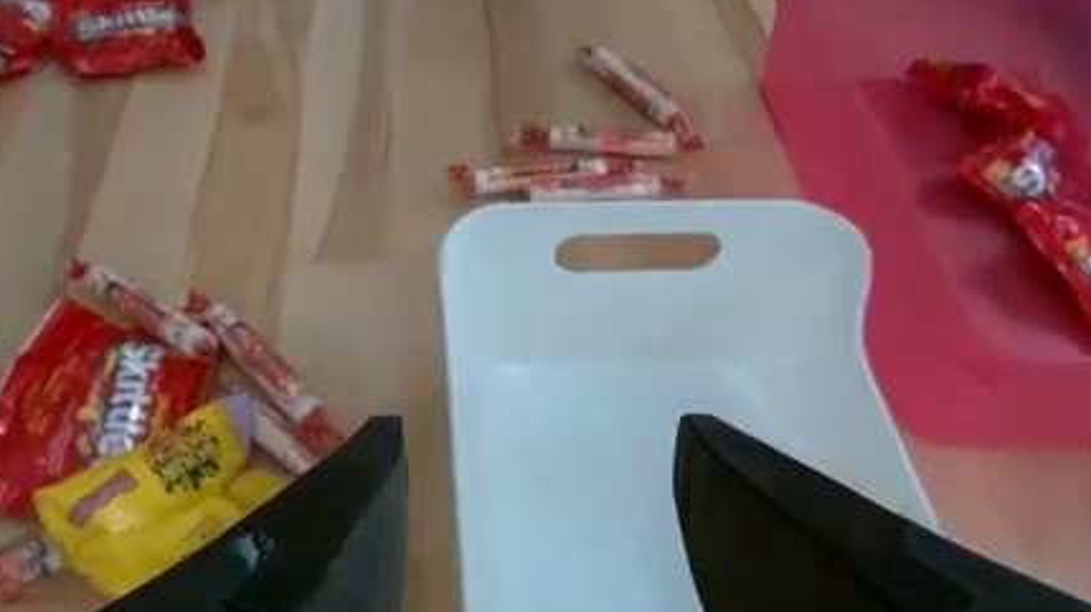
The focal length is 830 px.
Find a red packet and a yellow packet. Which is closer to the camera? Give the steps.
Red packet: pixel (125, 34), depth ≈ 42.7 cm
Yellow packet: pixel (120, 557), depth ≈ 24.4 cm
Comparison: 24.4 < 42.7
Closer: yellow packet
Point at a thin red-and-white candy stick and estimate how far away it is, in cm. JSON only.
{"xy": [176, 328], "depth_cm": 30.7}
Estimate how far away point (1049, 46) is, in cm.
45.7
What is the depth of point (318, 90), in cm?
42.6
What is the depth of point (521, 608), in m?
0.26
